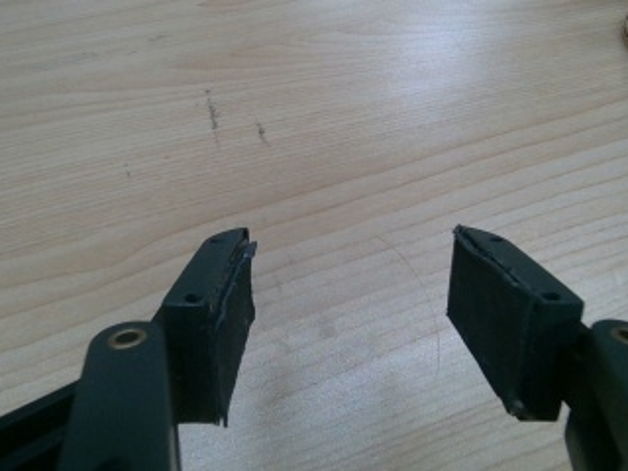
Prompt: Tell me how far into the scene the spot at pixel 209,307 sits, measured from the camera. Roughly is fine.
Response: Approx. 3 inches

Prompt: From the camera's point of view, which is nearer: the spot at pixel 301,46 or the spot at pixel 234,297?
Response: The spot at pixel 234,297

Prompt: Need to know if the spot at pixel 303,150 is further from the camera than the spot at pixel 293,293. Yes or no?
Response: Yes

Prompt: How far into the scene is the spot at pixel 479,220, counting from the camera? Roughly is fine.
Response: Approx. 7 inches

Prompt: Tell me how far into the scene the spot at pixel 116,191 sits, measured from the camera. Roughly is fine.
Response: Approx. 7 inches

